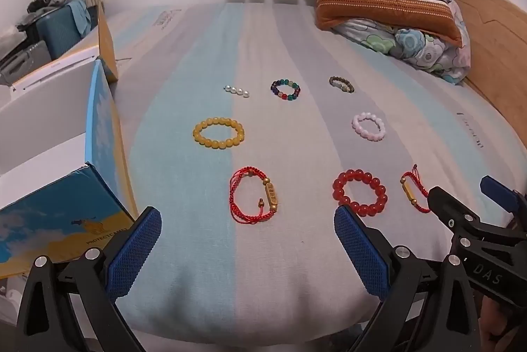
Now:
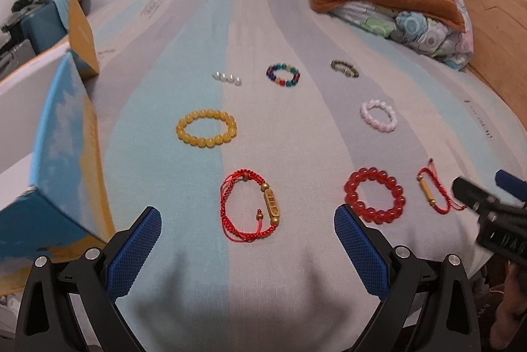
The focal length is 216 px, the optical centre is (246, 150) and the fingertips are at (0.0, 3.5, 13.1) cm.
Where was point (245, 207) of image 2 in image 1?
[250, 196]
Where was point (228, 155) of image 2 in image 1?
[237, 156]
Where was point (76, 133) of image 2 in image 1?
[109, 131]
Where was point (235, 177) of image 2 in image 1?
[242, 172]
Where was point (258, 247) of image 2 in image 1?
[260, 228]
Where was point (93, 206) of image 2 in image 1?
[123, 191]
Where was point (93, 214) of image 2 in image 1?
[124, 197]
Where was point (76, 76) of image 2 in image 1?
[105, 81]
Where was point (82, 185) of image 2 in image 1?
[116, 173]
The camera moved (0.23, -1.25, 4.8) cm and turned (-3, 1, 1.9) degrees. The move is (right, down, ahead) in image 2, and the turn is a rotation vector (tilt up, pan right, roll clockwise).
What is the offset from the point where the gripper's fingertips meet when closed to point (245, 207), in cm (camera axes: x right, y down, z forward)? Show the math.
In image 1: (250, 196)
Lens distortion: small
Corrected for the turn = (250, 196) rotated by (3, -1, -1.9) degrees = (248, 184)
Disparity in y = 184 - 207 = -23 px
Pixels from centre = 184 - 150 = 34 px
Depth = (focal length · move down - pixels from centre · move ahead) / disparity = (216 · (-1.25) - 34 · 4.8) / (-23) = (-270 - 163.2) / (-23) = -433.2 / (-23) = 18.8 cm
Right of the camera = (x - centre x) · depth / focal length = (245 - 246) · 18.8 / 216 = -0.1 cm
Down from the camera = (y - centre y) · depth / focal length = (207 - 150) · 18.8 / 216 = 5.0 cm
Offset = (right, down, depth) - fingertips = (-0.1, 5.0, 18.8) - (0.0, 3.5, 13.1) = (-0.1, 1.5, 5.7) cm
Between the fingers? no
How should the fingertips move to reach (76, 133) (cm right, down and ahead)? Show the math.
In image 1: (109, 131)
Lens distortion: too large to triangulate
Estimated depth ≈ 16.4 cm
Right of the camera ≈ -16.9 cm
Down from the camera ≈ -1.7 cm
Offset = (right, down, depth) - fingertips = (-16.9, -1.7, 16.4) - (0.0, 3.5, 13.1) = (-16.9, -5.2, 3.3) cm
Between the fingers? no
